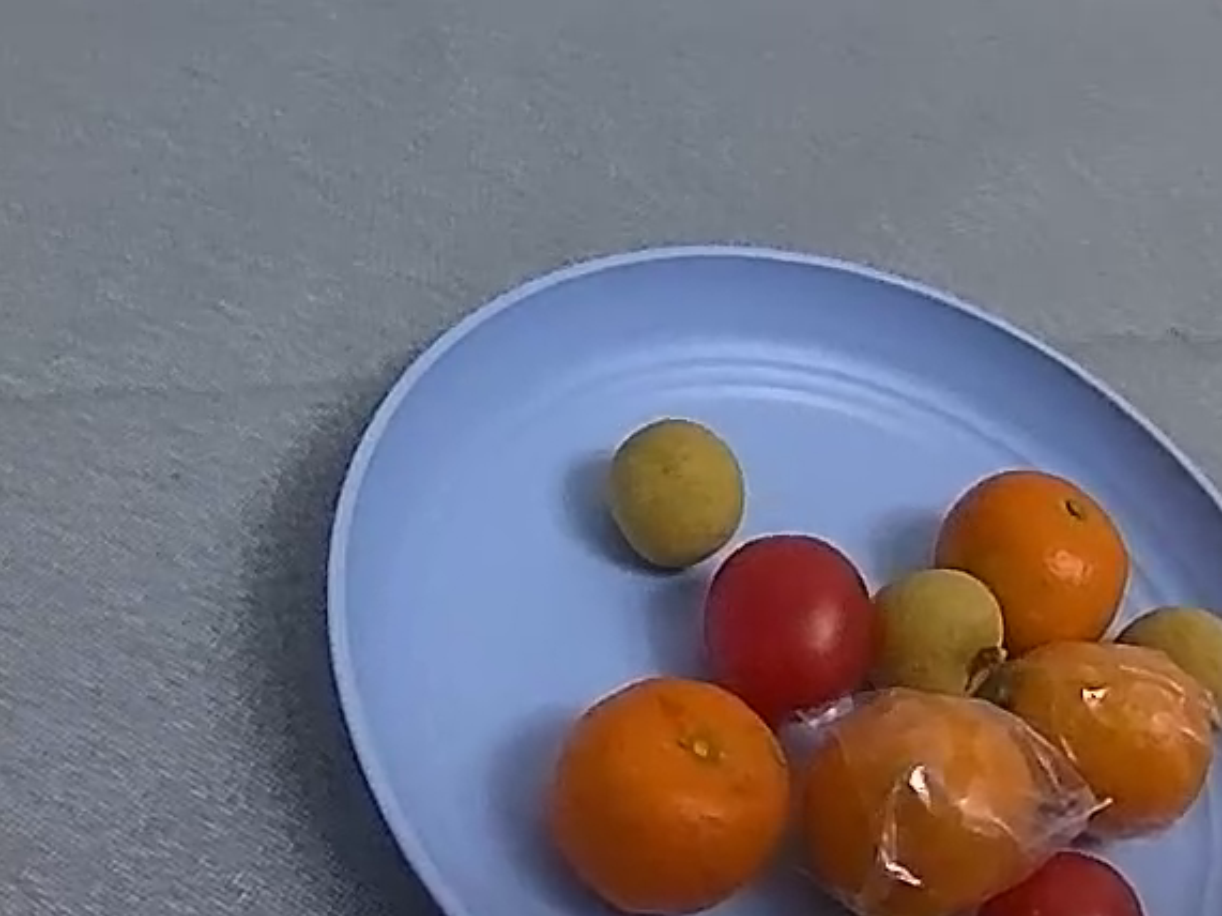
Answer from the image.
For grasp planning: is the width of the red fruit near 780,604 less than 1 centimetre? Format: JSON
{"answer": false}
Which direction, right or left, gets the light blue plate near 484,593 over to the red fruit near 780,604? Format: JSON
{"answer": "right"}
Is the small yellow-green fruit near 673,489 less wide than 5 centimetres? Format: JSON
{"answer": true}
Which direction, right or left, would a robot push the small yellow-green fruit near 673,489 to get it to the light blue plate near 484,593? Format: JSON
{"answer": "left"}
